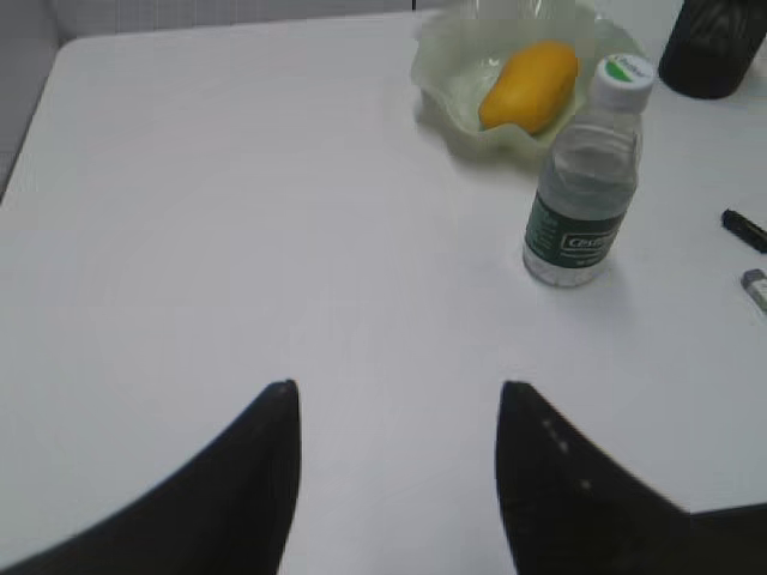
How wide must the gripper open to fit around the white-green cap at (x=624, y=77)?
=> 3 centimetres
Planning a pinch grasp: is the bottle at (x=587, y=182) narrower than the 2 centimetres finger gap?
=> nope
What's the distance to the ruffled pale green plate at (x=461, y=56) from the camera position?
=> 59 centimetres
